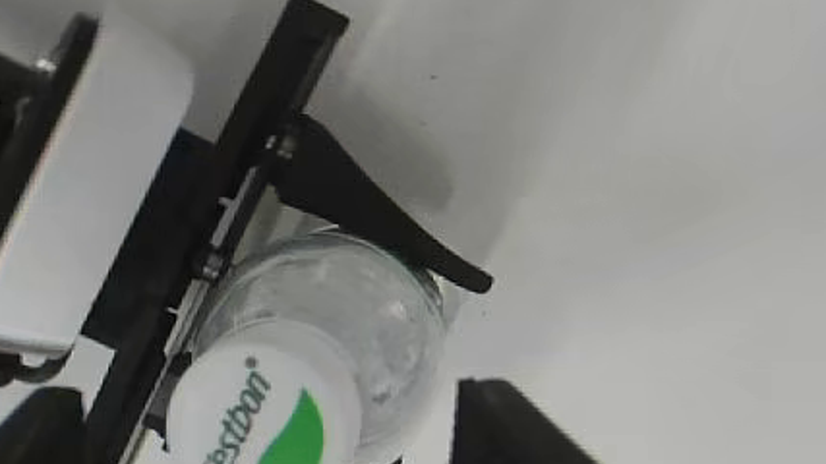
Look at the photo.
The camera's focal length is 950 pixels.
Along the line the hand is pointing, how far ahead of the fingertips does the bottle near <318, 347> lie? Around 2.7 cm forward.
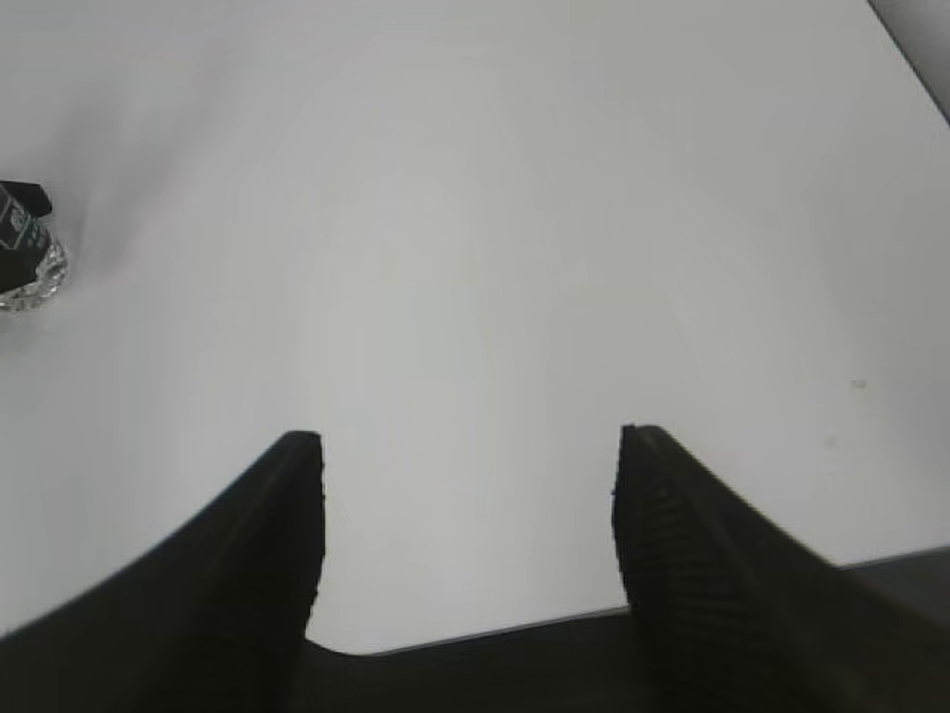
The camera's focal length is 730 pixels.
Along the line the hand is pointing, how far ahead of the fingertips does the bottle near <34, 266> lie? Around 34.6 cm forward.
